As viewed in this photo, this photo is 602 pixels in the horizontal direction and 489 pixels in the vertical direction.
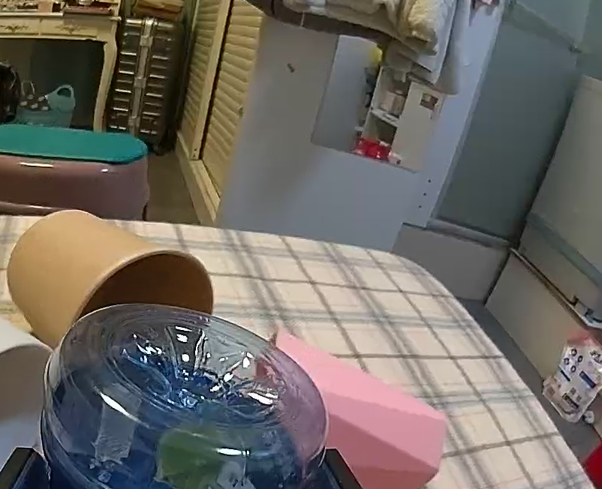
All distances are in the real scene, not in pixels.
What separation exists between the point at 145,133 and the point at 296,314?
2.141m

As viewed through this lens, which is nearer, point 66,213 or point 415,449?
point 415,449

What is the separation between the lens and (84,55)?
2061mm

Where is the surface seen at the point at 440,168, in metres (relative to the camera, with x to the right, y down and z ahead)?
(0.489, -0.273, 1.543)

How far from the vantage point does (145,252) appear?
0.624 ft

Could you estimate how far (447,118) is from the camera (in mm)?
1452

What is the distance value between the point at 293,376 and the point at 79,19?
7.627ft

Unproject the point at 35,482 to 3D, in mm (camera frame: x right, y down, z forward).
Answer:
(-58, 52, 80)

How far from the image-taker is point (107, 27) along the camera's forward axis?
1933 millimetres

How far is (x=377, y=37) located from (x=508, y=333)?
48.09 inches

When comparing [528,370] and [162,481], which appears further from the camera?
[528,370]

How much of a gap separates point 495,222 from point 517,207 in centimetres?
12.6

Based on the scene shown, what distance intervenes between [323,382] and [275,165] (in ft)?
3.763

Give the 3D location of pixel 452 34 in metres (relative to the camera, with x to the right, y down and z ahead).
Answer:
(0.479, -0.628, 1.225)

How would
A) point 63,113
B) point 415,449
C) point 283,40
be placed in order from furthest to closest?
point 63,113
point 283,40
point 415,449

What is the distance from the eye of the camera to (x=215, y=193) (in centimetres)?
160.9

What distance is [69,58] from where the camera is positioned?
2.051m

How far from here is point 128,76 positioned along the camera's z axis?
207.3cm

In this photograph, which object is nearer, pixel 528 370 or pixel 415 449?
pixel 415 449

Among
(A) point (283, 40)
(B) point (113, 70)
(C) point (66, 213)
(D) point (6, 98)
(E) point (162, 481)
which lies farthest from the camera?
(B) point (113, 70)

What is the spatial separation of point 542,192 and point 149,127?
6.071 ft

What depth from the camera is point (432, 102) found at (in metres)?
1.509

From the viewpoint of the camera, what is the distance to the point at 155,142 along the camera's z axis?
2.289m
